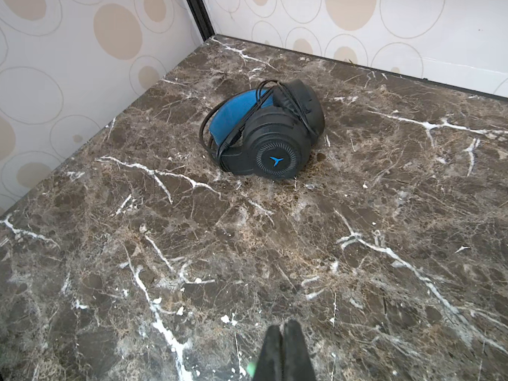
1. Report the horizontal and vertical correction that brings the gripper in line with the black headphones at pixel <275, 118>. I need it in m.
left 0.007, up 0.018
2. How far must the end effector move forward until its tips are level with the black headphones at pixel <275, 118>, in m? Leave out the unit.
0.275
